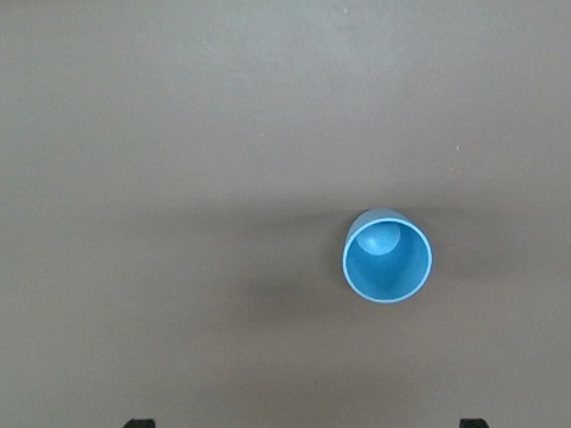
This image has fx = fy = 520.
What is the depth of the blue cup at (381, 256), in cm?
53.2
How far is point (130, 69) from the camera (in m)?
0.487
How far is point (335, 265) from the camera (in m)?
0.546
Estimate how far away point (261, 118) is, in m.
0.504
